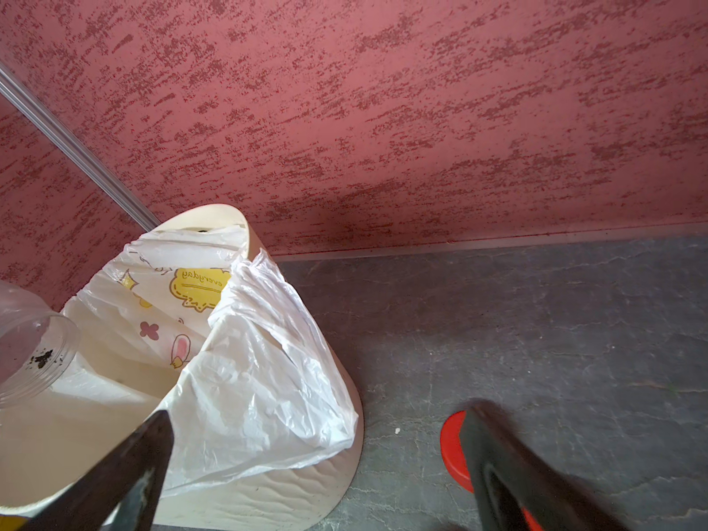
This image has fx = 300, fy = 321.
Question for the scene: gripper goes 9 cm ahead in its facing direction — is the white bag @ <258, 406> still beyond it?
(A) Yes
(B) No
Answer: (B)
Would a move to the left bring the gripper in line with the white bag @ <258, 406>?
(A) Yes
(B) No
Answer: (A)
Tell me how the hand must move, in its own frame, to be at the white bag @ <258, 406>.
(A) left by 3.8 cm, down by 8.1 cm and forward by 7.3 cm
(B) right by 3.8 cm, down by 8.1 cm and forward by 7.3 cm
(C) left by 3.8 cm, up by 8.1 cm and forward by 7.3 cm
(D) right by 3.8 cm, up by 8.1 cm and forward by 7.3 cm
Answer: (A)
